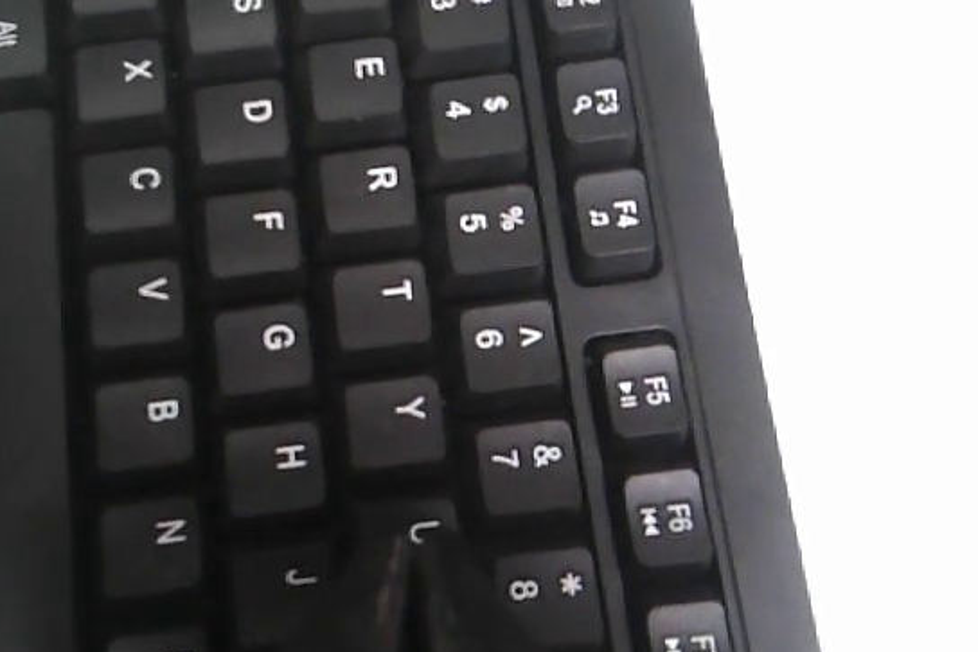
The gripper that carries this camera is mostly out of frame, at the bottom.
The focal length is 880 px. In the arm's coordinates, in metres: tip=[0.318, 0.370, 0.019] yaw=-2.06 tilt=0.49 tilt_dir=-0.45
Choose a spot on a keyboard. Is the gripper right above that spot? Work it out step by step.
Keyboard: at (248, 286)
Going straight down, the gripper lands at: (411, 631)
Offset right in the image ≈ -0.027 m
Offset up in the image ≈ 0.053 m
Image right, in the arm's axes = (cos(yaw), sin(yaw)) = (cos(-2.06), sin(-2.06)) = (-0.470, -0.883)
Image up, in the arm's axes = (-sin(yaw), cos(yaw)) = (0.883, -0.470)
Move = offset right · image right + offset up · image up = -0.027 · (-0.470, -0.883) + 0.053 · (0.883, -0.470) = (0.059, -0.001) m
Target = tip + move = (0.318, 0.370) + (0.059, -0.001) = (0.377, 0.369) m
Distance to move = √(0.059² + (-0.001)²) = 0.059 m
Lined up (within 0.02 m)? 0.059 ≥ 0.02, so no
